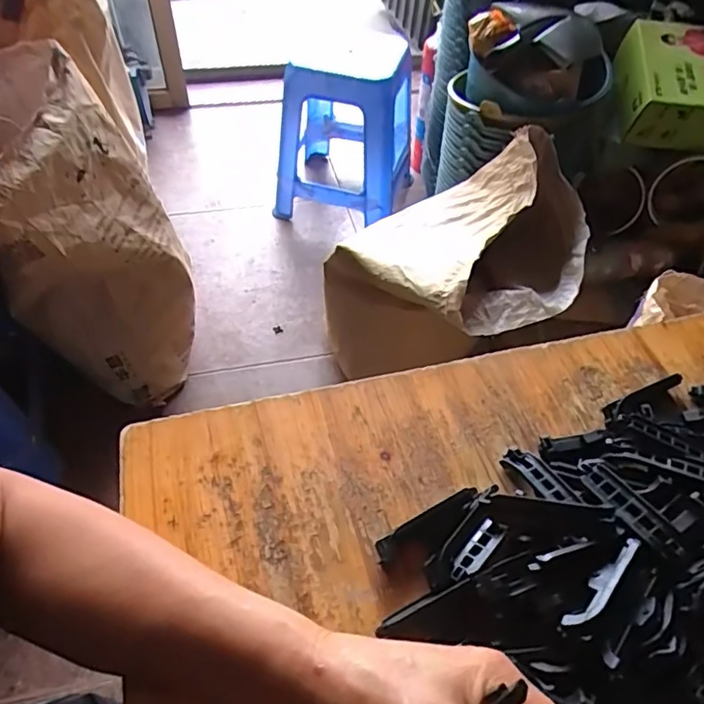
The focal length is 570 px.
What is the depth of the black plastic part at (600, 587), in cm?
30.3
